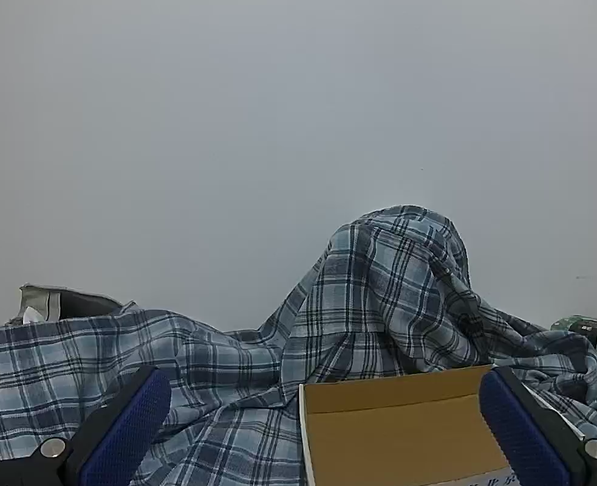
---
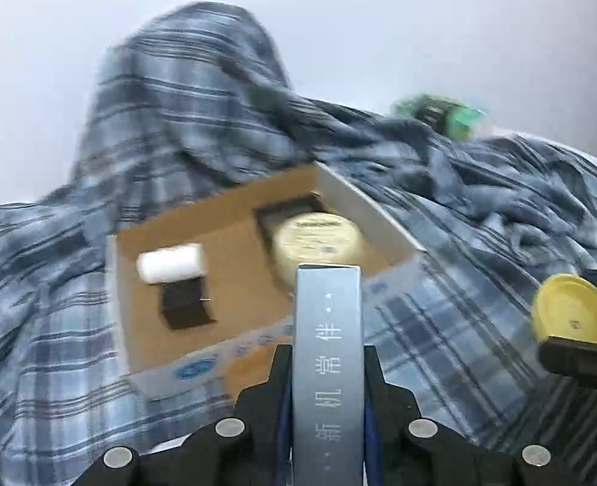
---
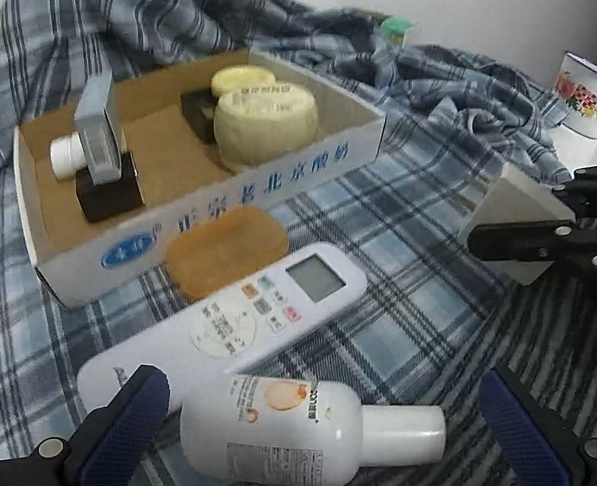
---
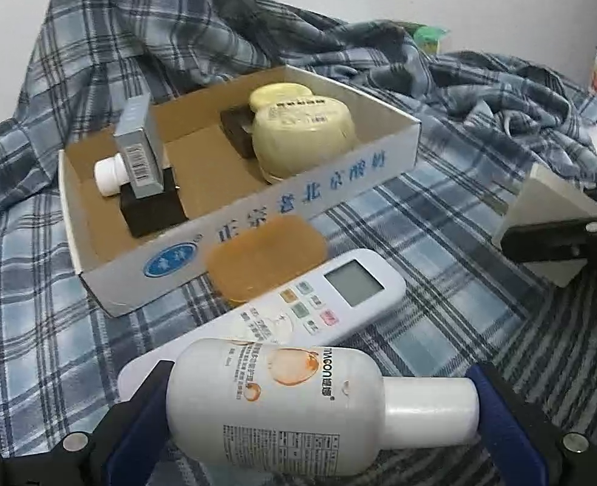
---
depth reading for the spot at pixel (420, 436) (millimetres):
89
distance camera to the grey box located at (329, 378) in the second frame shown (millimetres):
92
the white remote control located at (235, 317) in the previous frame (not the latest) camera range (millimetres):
160
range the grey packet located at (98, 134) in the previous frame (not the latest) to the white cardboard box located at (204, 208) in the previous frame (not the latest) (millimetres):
75
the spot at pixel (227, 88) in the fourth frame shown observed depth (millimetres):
337
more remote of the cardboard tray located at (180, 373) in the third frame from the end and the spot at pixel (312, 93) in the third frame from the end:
spot at pixel (312, 93) in the third frame from the end
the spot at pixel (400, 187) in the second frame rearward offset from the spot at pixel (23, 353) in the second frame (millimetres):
136
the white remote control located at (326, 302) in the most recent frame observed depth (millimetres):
171
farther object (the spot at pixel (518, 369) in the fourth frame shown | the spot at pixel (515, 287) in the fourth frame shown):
spot at pixel (515, 287) in the fourth frame shown
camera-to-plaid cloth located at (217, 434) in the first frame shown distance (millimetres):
316
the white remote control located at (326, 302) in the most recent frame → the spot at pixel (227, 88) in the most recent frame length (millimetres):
257
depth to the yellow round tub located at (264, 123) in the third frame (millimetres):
222
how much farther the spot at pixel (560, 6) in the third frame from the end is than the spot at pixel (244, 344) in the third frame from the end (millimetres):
371
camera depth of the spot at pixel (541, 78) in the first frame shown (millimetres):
539
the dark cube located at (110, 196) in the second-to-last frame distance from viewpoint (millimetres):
210
